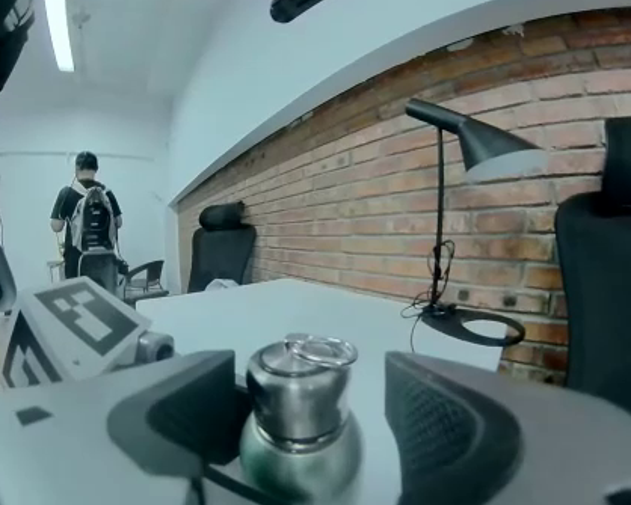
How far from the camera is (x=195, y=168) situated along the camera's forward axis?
166.1 centimetres

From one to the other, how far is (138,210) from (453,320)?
11.959 ft

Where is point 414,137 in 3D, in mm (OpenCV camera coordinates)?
(278, -315, 562)

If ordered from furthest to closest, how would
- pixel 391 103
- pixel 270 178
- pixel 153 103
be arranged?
pixel 153 103 > pixel 270 178 > pixel 391 103

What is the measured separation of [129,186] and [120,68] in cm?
162.3

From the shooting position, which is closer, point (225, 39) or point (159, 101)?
point (225, 39)

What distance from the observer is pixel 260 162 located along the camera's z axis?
115.5 centimetres

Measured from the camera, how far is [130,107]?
7.725 feet

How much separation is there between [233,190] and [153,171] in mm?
2383

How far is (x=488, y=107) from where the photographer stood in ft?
1.348

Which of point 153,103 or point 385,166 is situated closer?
point 385,166

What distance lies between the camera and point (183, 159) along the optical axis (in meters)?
2.008

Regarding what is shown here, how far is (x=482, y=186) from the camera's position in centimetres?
45.6

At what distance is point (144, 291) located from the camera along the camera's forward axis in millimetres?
2369

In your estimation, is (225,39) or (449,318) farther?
(225,39)

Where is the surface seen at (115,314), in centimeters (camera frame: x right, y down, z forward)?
(-12.9, 4.2, 11.6)

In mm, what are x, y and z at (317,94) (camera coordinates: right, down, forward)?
(13, -543, 677)

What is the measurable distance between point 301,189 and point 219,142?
74.8cm

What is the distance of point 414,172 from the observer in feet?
1.893

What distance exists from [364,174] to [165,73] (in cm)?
337.0

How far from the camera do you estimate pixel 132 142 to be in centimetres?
247.5

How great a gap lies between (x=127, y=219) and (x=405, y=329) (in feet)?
11.619

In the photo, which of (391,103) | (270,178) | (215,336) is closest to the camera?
(215,336)
